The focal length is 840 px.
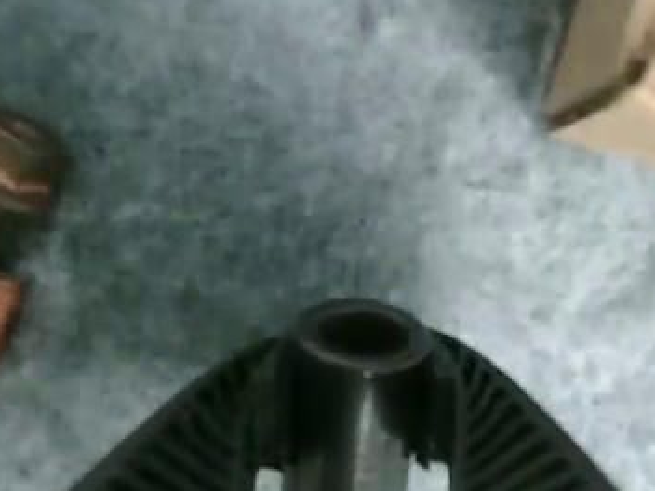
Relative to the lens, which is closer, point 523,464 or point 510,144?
point 523,464

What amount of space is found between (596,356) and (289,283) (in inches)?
1.93

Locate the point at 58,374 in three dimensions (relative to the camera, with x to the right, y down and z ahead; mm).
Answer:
(-42, 20, 139)

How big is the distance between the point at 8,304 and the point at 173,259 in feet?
0.09

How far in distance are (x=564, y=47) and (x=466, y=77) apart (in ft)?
0.05

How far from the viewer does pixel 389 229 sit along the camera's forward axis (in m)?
0.13

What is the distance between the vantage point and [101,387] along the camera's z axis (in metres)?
0.14

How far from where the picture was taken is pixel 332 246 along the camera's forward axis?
132 mm

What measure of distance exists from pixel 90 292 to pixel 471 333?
60mm

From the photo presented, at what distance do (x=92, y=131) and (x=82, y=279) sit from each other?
2.4cm

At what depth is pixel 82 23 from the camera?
0.13m

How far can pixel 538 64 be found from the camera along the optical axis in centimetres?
12.6

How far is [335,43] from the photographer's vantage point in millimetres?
129

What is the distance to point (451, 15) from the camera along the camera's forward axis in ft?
0.42

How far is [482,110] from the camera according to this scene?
0.13m

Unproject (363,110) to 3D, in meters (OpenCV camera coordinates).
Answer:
(0.006, -0.021, 0.129)

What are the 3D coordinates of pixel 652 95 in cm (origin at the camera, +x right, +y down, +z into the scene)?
(3.1, -1.4, 7.7)

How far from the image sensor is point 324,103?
13.0 centimetres

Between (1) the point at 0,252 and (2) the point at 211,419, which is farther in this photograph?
(1) the point at 0,252

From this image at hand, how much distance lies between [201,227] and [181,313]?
1.4 centimetres
